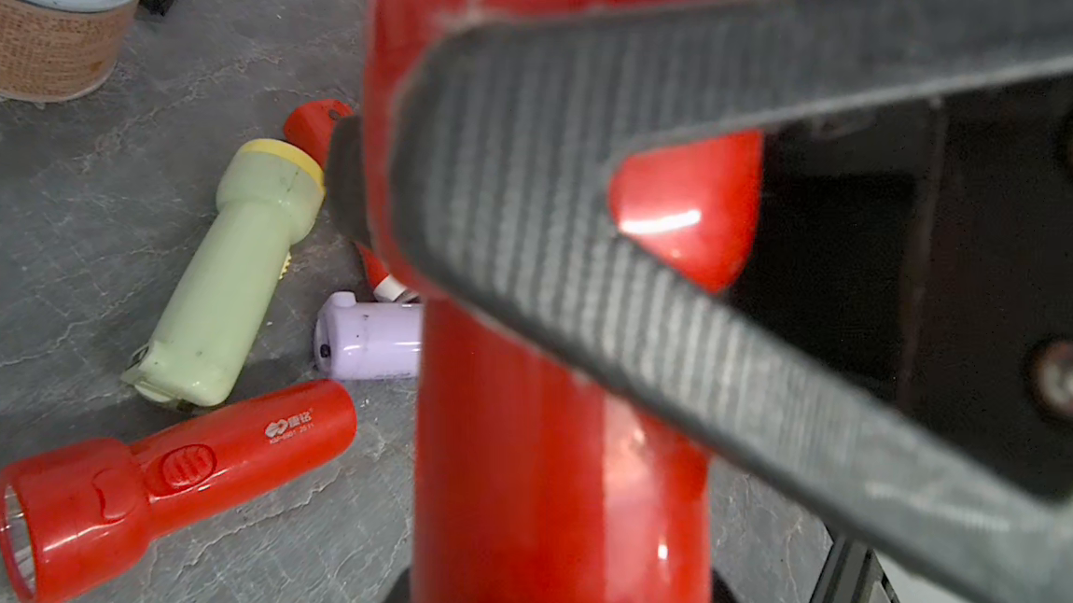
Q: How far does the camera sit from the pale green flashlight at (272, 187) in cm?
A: 29.7 cm
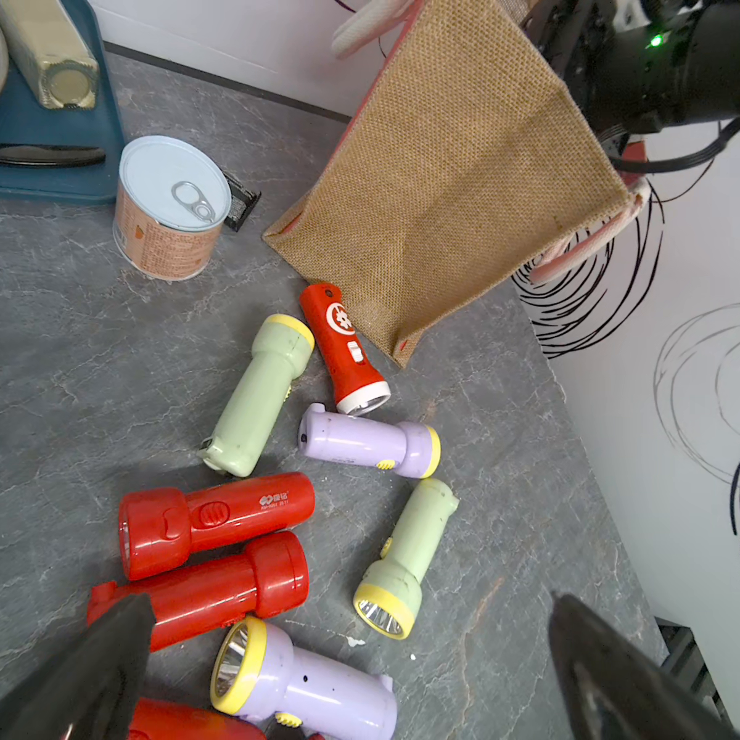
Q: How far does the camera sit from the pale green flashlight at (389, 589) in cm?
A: 29.3 cm
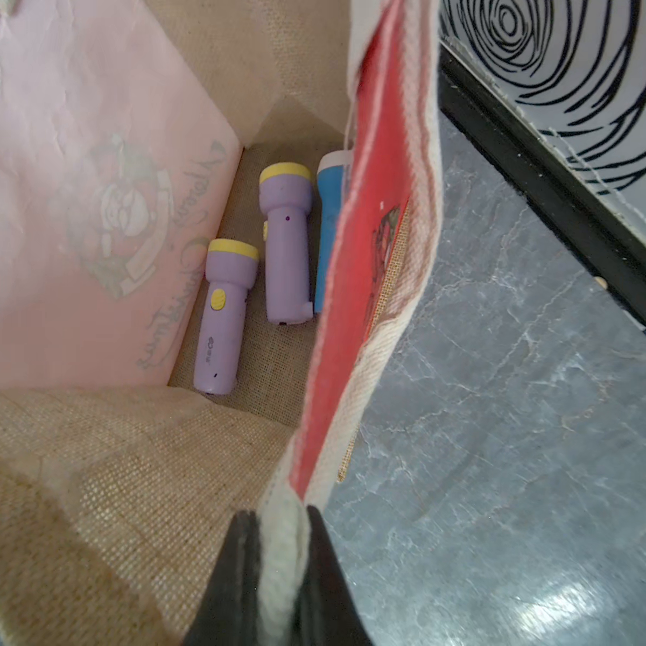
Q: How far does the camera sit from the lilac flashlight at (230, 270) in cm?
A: 29.3 cm
